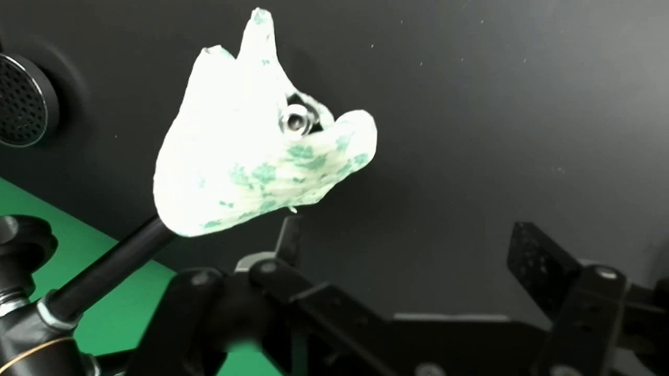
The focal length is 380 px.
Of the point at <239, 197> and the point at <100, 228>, the point at <100, 228> is lower.
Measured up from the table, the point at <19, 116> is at 1.3 in.
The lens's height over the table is 14.2 in.
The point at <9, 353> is 8.9 in above the table.
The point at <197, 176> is 7.0 in above the table.
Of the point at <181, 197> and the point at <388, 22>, the point at <181, 197> is higher.
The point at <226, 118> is 6.5 in above the table.
